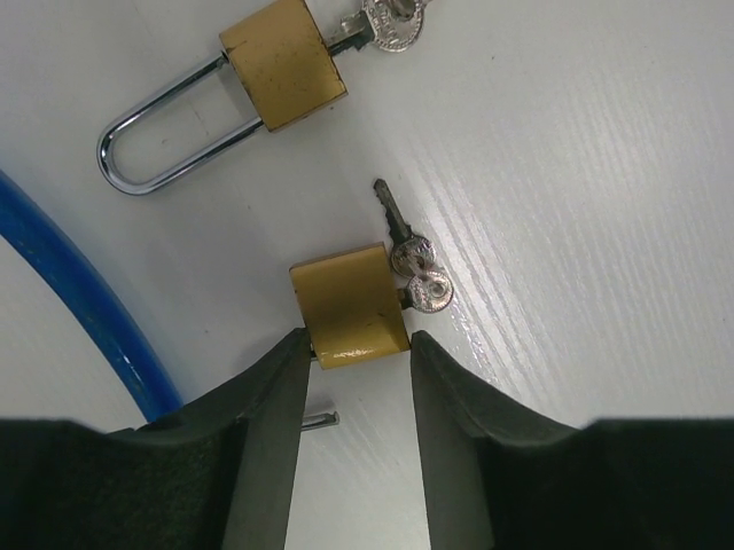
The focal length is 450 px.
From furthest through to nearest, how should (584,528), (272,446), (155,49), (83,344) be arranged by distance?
(83,344) > (155,49) > (272,446) > (584,528)

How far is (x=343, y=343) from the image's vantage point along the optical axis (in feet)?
0.473

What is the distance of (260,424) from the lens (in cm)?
7.8

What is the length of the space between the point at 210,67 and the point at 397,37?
5.7 centimetres

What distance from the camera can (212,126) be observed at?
138mm

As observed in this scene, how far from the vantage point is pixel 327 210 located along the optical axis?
5.74 inches

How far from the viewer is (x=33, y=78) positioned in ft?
0.440

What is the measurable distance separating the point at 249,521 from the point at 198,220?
102mm

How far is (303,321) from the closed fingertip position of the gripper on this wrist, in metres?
0.021

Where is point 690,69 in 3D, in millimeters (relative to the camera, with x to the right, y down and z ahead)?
(100, -66, 137)

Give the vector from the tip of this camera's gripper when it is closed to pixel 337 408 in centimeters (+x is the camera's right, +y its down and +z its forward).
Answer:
(-0.8, 2.8, 1.4)

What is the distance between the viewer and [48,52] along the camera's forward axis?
0.435 ft

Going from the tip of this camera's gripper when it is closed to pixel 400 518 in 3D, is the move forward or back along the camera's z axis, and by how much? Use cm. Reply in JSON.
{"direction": "forward", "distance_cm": 2.7}

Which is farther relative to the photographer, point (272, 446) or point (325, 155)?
point (325, 155)

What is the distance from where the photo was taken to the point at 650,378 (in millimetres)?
163

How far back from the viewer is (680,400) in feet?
0.543

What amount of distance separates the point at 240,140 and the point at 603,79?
0.115m

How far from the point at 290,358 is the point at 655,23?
147 mm

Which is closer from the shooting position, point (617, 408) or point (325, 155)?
point (325, 155)

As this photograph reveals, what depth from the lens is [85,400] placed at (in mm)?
161

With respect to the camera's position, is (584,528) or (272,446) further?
(272,446)

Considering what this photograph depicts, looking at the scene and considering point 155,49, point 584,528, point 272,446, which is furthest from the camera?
point 155,49

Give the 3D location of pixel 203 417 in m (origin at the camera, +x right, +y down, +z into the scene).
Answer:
(-0.029, 0.024, 0.077)

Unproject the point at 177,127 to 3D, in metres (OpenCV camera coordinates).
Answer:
(-0.060, -0.048, 0.138)

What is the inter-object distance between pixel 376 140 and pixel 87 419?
14.5 centimetres

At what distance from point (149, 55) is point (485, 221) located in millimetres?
117

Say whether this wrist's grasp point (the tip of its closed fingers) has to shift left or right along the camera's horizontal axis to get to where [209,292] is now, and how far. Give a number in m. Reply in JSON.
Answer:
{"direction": "left", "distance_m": 0.051}
